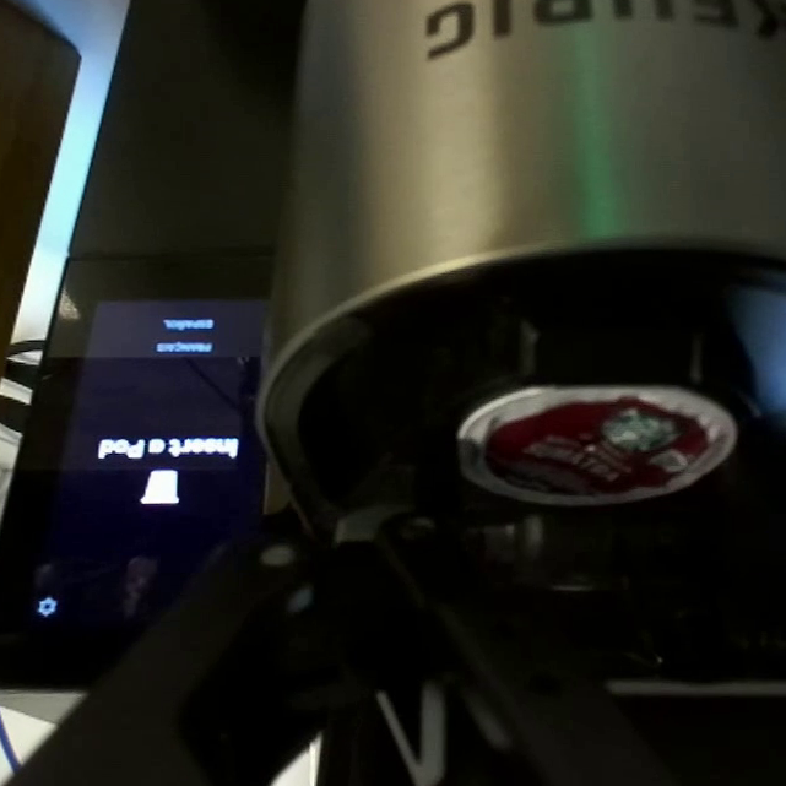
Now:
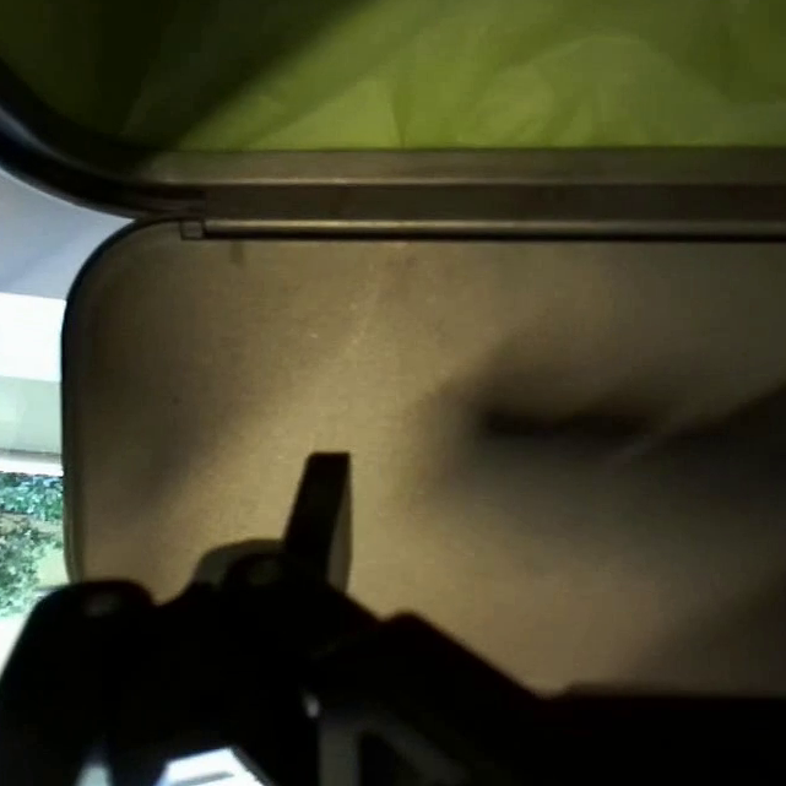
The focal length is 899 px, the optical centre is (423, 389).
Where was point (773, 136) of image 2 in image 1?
out of view
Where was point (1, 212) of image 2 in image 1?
hidden
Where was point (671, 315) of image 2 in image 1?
out of view
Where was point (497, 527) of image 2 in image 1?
out of view
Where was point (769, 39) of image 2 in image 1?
out of view
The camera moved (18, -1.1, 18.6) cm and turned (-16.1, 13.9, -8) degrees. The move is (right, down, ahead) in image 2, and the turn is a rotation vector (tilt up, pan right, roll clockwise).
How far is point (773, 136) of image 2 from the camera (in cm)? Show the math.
In image 1: out of view, so can't triangulate
Depth by eye ≈ 19.6 cm
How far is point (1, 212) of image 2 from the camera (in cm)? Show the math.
In image 1: hidden, so can't triangulate
Depth by eye ≈ 67.7 cm
